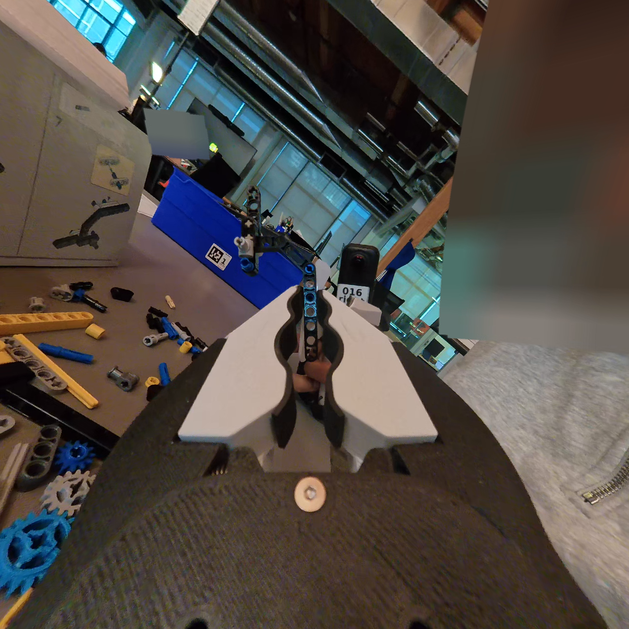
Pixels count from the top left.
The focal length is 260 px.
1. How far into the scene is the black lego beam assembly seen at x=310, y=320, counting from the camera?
roughly 5.3 inches
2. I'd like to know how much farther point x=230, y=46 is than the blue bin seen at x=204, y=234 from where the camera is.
roughly 143.5 inches
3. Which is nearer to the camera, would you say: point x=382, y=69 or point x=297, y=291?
point x=297, y=291
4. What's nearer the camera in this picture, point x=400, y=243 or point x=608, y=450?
point x=608, y=450
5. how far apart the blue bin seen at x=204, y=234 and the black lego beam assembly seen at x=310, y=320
roughly 15.7 inches
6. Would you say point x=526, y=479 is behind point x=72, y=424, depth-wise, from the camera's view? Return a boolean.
true
